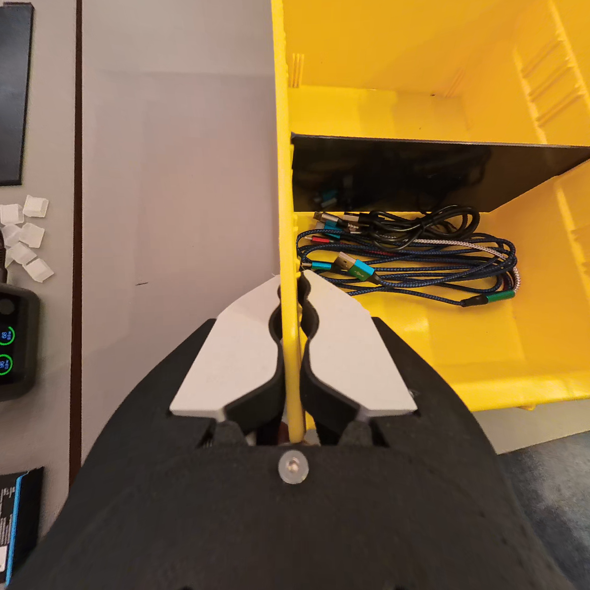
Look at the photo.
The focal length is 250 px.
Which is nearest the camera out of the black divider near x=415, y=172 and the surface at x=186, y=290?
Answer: black divider near x=415, y=172
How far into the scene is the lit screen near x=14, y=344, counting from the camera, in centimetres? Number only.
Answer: 15.9
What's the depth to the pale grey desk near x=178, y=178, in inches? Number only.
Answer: 8.1
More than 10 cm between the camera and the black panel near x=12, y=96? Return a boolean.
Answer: true
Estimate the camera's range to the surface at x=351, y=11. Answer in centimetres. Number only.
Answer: 17.9
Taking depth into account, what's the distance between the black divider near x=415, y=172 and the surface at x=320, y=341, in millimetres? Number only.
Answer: 141
